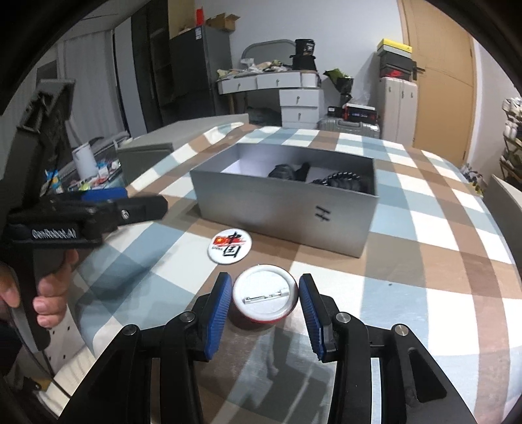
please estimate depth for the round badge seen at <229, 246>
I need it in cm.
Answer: Looks like 18.6 cm.
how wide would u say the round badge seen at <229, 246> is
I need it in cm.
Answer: Best guess: 4.3 cm.
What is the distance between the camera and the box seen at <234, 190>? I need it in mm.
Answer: 185 mm or so.
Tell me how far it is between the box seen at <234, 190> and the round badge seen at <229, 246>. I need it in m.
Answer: It's about 0.053 m.
